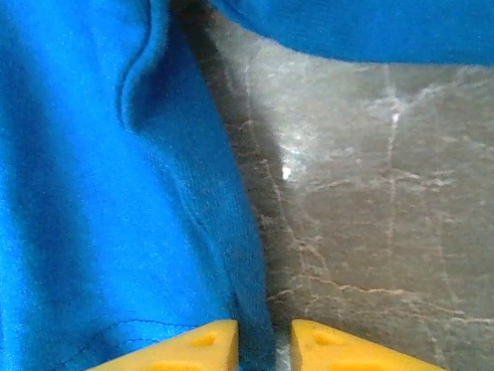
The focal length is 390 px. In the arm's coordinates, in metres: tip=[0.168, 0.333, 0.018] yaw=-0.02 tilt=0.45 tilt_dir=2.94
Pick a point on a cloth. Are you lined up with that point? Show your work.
Cloth: pixel (97, 232)
Spot straight below the gripper: (265, 337)
Gap right in the picture ≈ -0.042 m
Gap up in the picture ≈ 0.021 m
Picture right, in the arm's axes = (cos(yaw), sin(yaw)) = (cos(-0.02), sin(-0.02)) = (1.000, -0.020)
Picture up, in the arm's axes = (-sin(yaw), cos(yaw)) = (0.020, 1.000)
Move = gap right × picture right + gap up × picture up = -0.042 × (1.000, -0.020) + 0.021 × (0.020, 1.000) = (-0.042, 0.022) m
New position = tip + move = (0.168, 0.333) + (-0.042, 0.022) = (0.126, 0.355) m
Length of the move = √((-0.042)² + 0.022²) = 0.047 m
Lined up (within 0.02 m)? 0.047 ≥ 0.02, so no
